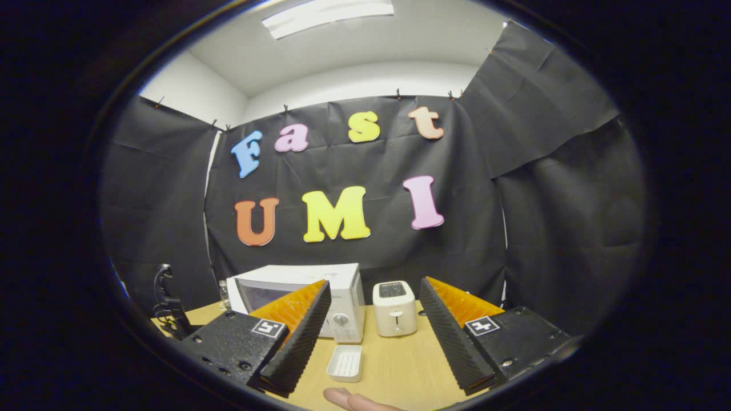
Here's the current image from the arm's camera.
**In the actual world, the surface at (412,242) is how far from the surface at (336,305)? (in millimetres) Leave out the unit.**
549

**In the actual world, the surface at (290,119) is how far from the surface at (408,314)? (in millimetres) Leave out the unit.**
1342

**In the actual world, the surface at (280,250) is how far from the surface at (385,72)? (in millimetres) Leave out the unit.**
2289

